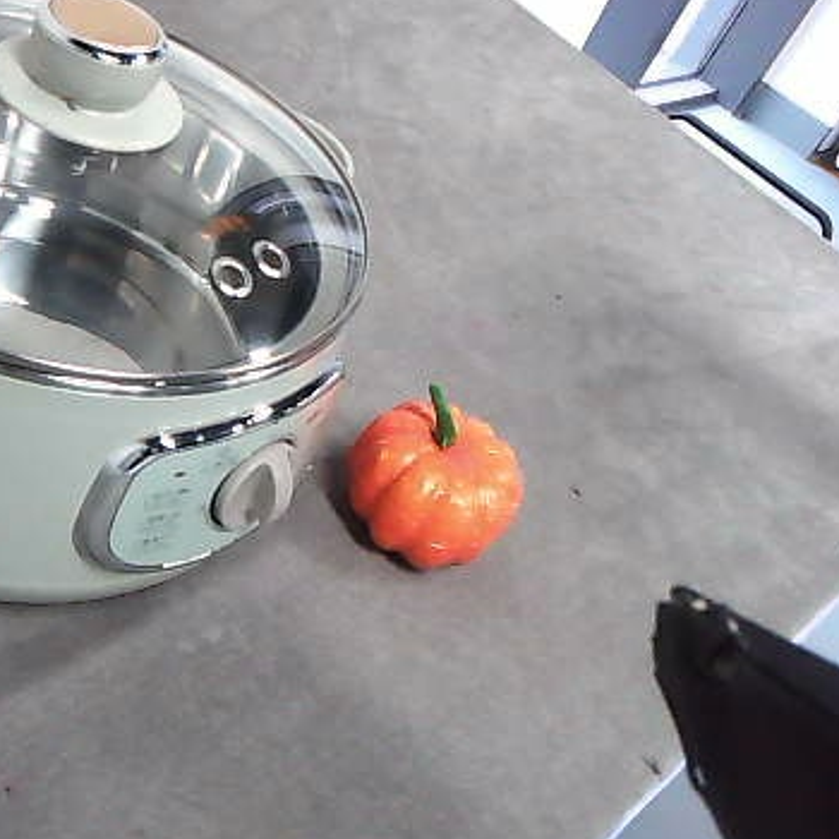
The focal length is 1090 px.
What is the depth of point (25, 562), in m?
0.384
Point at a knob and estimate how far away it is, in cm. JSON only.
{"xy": [255, 492], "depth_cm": 39.5}
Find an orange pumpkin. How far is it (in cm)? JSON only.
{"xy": [435, 480], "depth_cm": 49.4}
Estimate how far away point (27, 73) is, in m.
0.376
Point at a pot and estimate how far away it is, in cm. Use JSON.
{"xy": [34, 264], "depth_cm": 52.5}
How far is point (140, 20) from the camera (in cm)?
38.3
